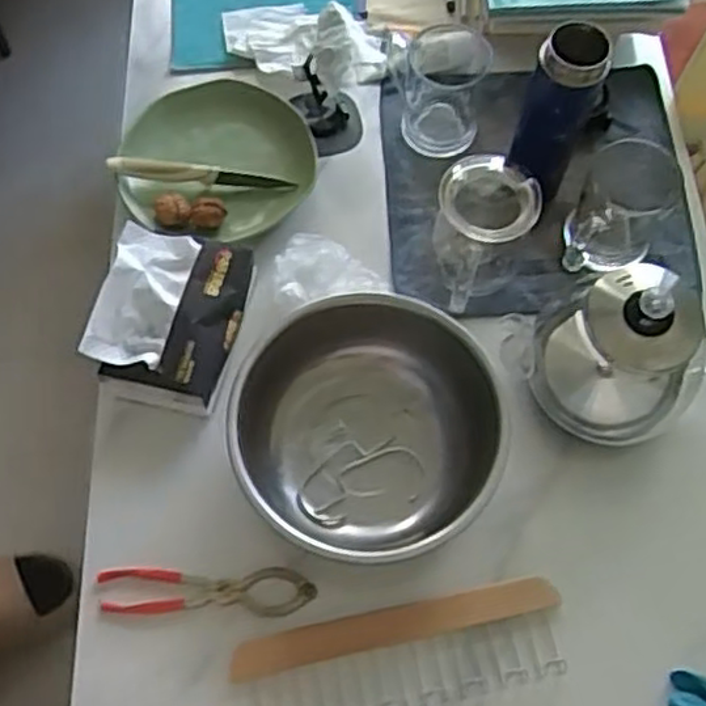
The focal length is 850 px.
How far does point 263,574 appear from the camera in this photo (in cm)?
70.9

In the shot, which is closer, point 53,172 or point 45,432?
point 45,432

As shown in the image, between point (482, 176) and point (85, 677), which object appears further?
point (482, 176)

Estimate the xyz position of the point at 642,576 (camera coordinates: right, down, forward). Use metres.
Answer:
(0.243, 0.188, 0.722)

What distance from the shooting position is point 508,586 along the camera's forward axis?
2.306 ft

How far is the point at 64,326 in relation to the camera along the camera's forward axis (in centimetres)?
124.3

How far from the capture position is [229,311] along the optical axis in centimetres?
76.6

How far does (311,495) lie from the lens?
2.420ft

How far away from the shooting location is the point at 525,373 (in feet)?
2.414

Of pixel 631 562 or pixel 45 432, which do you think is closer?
pixel 631 562

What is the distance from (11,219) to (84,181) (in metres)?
0.138

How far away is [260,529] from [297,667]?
4.45 inches

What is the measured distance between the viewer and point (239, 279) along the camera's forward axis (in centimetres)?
77.5

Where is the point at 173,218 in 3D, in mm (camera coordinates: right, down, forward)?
(-176, -133, 827)

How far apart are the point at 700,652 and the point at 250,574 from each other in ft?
1.201

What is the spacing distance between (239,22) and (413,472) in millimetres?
556

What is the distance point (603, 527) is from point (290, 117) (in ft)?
1.677

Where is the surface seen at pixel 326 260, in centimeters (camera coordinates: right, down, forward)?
(-2.4, -8.7, 78.7)

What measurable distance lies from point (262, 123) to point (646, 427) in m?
0.489

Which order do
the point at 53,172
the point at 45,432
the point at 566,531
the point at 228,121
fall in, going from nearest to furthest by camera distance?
the point at 566,531 → the point at 228,121 → the point at 45,432 → the point at 53,172

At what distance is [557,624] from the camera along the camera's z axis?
706mm

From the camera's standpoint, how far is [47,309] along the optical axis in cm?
126.2

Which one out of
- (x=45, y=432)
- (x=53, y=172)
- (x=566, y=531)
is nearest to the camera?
(x=566, y=531)
